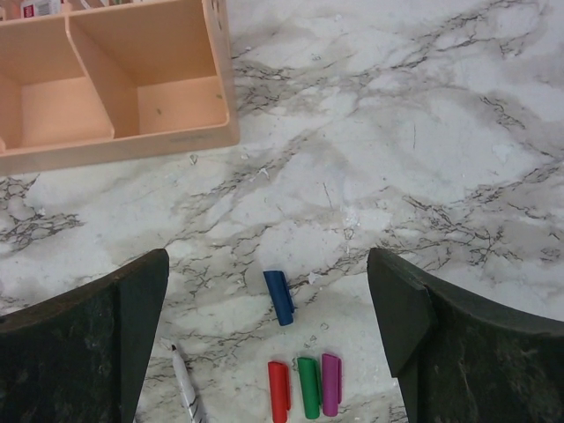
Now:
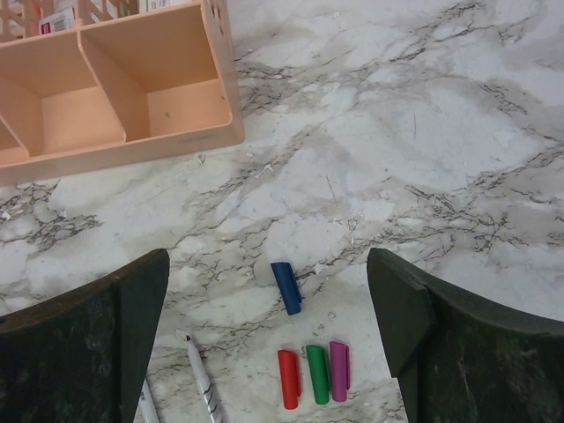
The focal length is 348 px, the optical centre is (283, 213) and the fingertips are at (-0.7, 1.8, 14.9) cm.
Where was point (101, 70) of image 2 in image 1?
[90, 59]
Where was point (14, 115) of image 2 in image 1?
out of view
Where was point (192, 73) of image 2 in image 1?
[188, 69]
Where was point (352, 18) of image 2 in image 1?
[354, 21]
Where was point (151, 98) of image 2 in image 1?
[141, 93]
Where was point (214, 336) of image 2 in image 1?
[201, 345]
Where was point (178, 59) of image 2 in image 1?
[173, 53]
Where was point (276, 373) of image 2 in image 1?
[265, 386]
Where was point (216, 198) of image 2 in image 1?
[207, 201]
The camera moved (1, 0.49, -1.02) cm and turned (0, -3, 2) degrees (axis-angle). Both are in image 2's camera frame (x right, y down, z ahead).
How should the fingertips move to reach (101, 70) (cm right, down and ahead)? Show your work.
Match in image 1: (90, 59)
Lens distortion: small
Corrected for the turn = (90, 59) rotated by (0, 3, -2) degrees = (108, 70)
Parallax in x = 108 − 101 = 7 px, too small to triangulate
Depth ≈ 23.5 cm
Right of the camera ≈ -12.4 cm
Down from the camera ≈ -9.8 cm
Offset = (right, down, depth) − fingertips = (-12.4, -9.8, 23.5) − (-0.7, 1.8, 14.9) = (-11.7, -11.6, 8.6) cm
Is that point where the fingertips would close? no
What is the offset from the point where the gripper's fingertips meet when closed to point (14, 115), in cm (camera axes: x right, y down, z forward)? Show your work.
Match in image 1: out of view, so can't triangulate
Depth ≈ 25.5 cm
Right of the camera ≈ -20.0 cm
Down from the camera ≈ -7.2 cm
Offset = (right, down, depth) − fingertips = (-20.0, -7.2, 25.5) − (-0.7, 1.8, 14.9) = (-19.3, -9.0, 10.6) cm
Is that point where the fingertips would close? no
